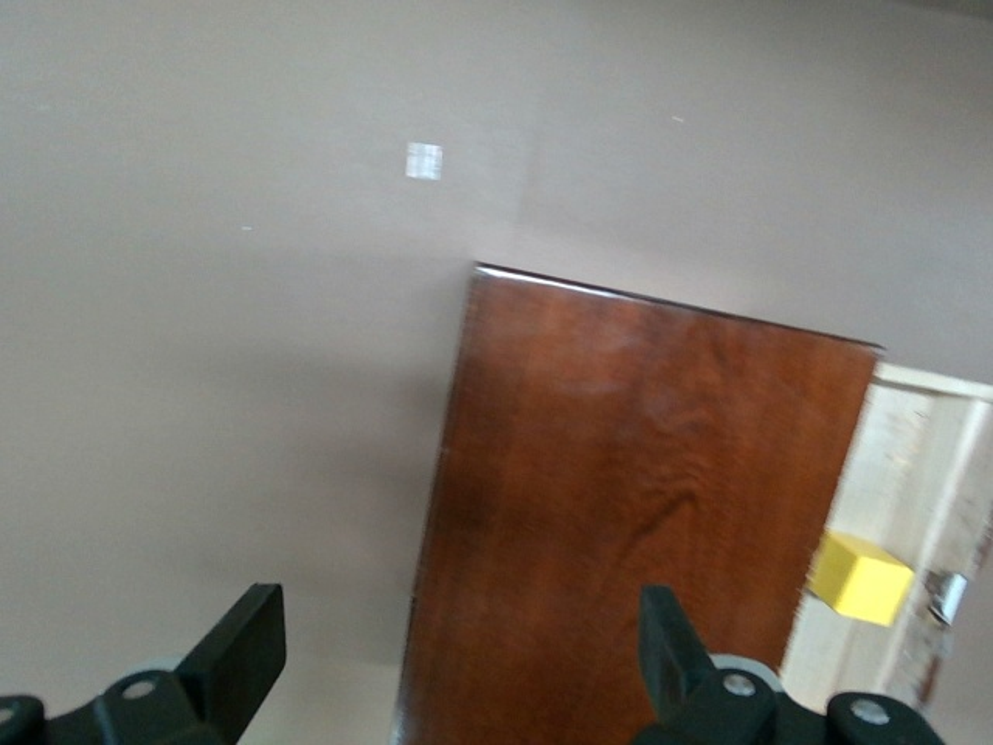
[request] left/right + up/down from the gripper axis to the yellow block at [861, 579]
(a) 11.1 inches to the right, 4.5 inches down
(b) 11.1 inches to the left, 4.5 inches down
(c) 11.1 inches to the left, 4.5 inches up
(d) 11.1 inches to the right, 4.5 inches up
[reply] (a) 11.1 inches to the right, 4.5 inches down
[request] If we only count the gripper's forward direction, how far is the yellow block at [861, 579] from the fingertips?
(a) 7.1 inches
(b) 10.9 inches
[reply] (b) 10.9 inches
